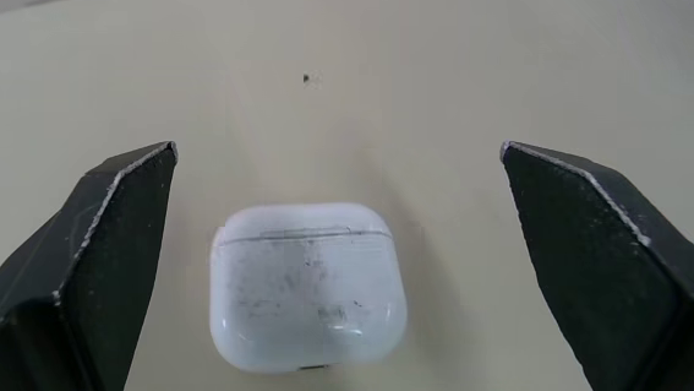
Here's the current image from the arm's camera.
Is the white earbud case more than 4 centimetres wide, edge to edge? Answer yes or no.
Yes
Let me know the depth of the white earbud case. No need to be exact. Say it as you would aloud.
Thirteen centimetres
